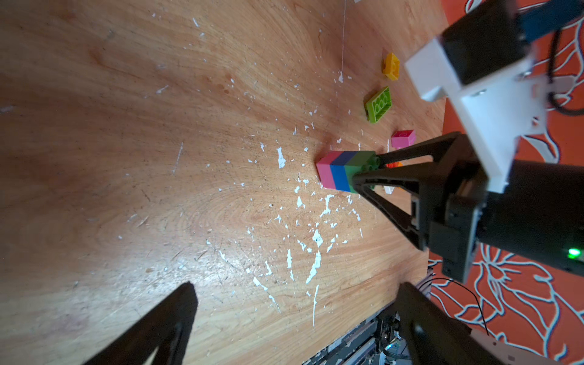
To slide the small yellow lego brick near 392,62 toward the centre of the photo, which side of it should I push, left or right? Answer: Right.
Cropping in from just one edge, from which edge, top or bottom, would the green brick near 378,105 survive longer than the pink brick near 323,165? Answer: Bottom.
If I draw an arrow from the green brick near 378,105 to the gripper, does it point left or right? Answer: Left.
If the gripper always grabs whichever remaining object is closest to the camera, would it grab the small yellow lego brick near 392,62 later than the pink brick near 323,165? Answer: Yes.
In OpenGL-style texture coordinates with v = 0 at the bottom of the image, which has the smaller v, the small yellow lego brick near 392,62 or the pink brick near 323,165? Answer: The pink brick.
